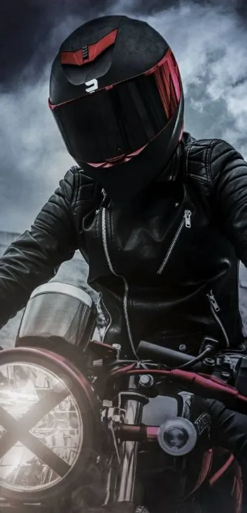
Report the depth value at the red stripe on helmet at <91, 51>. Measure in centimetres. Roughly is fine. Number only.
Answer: 123
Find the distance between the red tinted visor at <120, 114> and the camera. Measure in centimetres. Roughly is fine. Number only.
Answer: 122
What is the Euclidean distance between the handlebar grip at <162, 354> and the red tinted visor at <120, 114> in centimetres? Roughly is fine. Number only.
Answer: 40
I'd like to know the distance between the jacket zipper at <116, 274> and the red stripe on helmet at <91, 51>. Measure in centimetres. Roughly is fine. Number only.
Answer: 42
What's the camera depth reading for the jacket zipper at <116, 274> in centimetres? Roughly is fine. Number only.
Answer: 142
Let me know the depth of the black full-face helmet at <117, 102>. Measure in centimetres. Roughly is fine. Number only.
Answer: 121
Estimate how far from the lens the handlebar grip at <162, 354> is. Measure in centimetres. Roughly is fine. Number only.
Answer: 108
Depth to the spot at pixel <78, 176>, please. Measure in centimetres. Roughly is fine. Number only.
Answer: 150
